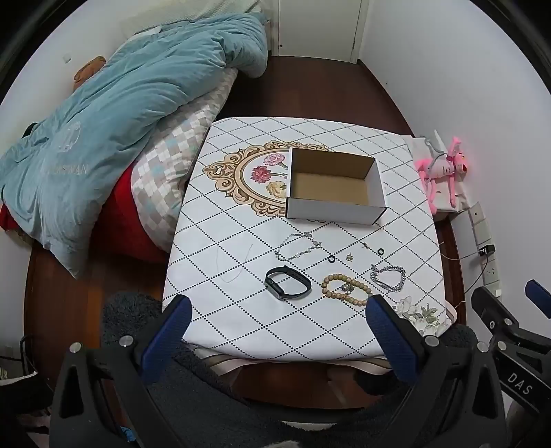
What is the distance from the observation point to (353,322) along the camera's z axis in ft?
1.073

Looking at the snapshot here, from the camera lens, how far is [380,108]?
129.5 centimetres

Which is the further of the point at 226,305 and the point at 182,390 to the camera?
the point at 226,305

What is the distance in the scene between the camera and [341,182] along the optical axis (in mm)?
437

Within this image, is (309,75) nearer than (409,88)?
No

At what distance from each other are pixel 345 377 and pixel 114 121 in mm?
1009

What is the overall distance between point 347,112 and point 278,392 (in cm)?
162.1

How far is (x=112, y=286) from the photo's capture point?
0.784 meters

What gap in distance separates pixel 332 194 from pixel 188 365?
0.417m

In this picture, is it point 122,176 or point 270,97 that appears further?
point 270,97

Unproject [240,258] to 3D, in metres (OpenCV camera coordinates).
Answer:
(-0.067, 0.043, 0.372)

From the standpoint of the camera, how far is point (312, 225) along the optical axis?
1.309 feet

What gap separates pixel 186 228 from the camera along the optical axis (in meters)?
0.394

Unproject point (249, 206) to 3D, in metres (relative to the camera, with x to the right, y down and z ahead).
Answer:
(-0.056, -0.054, 0.414)

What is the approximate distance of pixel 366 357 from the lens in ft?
1.016

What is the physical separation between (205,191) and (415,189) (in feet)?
1.636

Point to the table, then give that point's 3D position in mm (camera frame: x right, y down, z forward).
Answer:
[396,155], at (323, -215, 484)

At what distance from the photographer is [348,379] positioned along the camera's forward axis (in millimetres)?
608
